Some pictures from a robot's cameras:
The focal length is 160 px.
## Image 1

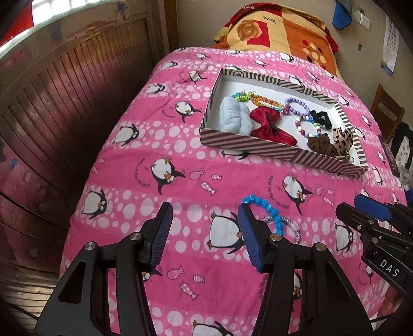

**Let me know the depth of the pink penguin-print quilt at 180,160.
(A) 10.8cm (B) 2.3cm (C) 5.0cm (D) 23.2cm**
D

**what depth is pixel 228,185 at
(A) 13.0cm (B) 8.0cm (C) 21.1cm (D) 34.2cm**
C

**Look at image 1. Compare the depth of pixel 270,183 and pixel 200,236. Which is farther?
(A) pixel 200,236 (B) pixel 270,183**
B

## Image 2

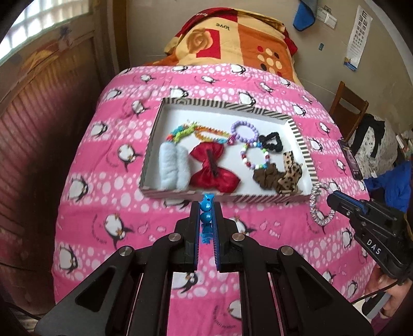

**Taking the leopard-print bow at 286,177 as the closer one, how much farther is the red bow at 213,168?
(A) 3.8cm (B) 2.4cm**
A

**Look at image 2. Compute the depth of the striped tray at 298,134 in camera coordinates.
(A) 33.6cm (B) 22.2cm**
A

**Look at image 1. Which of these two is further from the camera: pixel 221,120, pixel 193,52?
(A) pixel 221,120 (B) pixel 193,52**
B

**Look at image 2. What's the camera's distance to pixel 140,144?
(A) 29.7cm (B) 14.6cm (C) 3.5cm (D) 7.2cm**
A

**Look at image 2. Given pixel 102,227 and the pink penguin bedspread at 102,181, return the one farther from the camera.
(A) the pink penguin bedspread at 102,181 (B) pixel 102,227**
A

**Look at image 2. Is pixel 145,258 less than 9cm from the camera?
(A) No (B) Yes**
B

